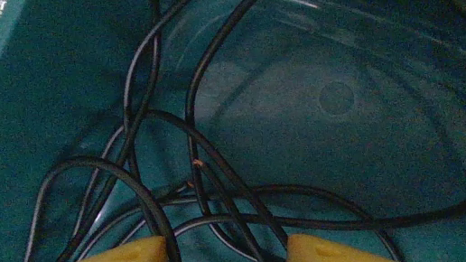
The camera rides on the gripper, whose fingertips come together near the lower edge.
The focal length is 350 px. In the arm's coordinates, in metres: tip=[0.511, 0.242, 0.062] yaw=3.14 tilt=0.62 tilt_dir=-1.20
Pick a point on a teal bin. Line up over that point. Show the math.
Teal bin: pixel (351, 87)
Where the gripper would land: (247, 234)
Error right in the image ≈ 0.038 m
Error up in the image ≈ 0.050 m
Image right, in the arm's axes = (cos(yaw), sin(yaw)) = (cos(3.14), sin(3.14)) = (-1.000, 0.002)
Image up, in the arm's axes = (-sin(yaw), cos(yaw)) = (-0.002, -1.000)
Move = error right · image right + error up · image up = 0.038 · (-1.000, 0.002) + 0.050 · (-0.002, -1.000) = (-0.038, -0.050) m
New position = tip + move = (0.511, 0.242) + (-0.038, -0.050) = (0.473, 0.192) m
Length of the move = √((-0.038)² + (-0.050)²) = 0.063 m
Already lined up (within 0.02 m)? 0.063 ≥ 0.02, so no
